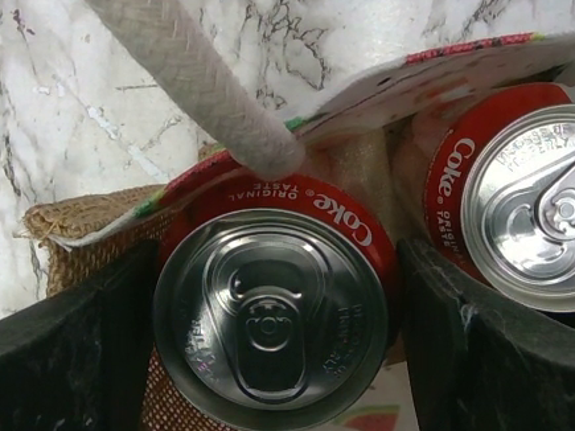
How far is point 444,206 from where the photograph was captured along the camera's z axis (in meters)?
0.137

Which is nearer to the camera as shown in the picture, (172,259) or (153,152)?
(172,259)

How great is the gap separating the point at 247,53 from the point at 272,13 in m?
0.022

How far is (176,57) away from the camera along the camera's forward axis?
72 millimetres

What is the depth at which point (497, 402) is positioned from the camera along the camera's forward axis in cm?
7.5

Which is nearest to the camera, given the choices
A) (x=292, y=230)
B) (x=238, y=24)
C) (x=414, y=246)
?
(x=292, y=230)

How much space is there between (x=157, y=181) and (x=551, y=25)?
0.199 metres

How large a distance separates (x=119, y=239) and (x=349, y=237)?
5.2 centimetres

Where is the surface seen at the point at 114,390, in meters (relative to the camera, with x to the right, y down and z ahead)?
(-0.035, 0.035, 0.107)

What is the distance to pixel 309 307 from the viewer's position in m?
0.117

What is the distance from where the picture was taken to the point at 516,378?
0.224 feet

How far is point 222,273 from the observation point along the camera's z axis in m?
0.115

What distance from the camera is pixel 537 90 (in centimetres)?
12.9

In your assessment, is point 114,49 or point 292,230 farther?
point 114,49

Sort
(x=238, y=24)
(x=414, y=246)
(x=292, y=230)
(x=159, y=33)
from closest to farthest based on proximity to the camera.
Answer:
(x=159, y=33) < (x=292, y=230) < (x=414, y=246) < (x=238, y=24)

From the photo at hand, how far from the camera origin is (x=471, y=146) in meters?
0.132

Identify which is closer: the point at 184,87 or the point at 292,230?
the point at 184,87

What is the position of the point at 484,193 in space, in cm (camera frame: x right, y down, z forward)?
(5.0, -0.6, 13.1)

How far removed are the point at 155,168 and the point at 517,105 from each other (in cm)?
17.7

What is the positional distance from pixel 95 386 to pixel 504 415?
7.0 centimetres

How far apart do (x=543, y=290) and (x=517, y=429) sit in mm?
74

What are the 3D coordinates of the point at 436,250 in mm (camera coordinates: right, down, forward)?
(42, 10, 145)

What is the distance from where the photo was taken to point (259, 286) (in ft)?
0.377
